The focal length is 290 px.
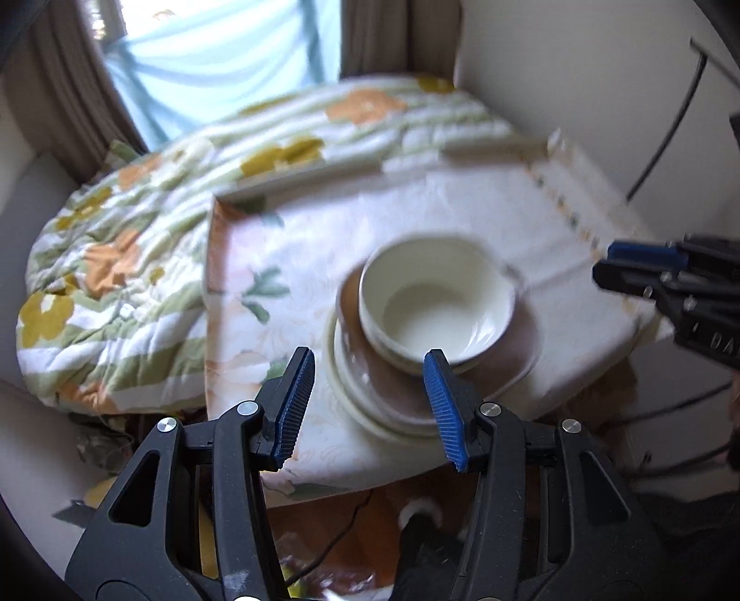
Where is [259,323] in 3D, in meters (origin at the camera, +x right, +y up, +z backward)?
(-0.119, -0.043, -0.287)

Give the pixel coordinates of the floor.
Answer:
(373, 535)

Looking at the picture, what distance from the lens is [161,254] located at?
577mm

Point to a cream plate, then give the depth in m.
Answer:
(356, 398), 0.209 m

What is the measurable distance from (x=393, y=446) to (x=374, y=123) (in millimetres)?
858

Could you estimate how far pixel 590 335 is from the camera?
0.257 m

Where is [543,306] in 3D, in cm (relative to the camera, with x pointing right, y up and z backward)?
(20.0, -2.6, -28.2)

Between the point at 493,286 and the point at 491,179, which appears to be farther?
the point at 491,179

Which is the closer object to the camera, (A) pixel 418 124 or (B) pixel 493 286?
(B) pixel 493 286

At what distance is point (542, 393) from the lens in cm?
23.3

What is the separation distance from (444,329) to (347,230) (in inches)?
7.27

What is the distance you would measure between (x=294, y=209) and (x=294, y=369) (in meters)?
0.312

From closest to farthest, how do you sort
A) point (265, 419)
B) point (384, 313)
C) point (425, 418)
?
point (265, 419), point (425, 418), point (384, 313)

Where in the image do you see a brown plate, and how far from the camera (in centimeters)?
(514, 356), 18.1 centimeters

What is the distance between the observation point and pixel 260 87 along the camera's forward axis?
1038 millimetres

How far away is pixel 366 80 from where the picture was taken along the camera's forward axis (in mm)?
949

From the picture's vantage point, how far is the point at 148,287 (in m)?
0.539

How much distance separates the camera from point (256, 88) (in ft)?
3.397

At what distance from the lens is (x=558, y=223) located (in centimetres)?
34.7

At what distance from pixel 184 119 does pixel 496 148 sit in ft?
4.557
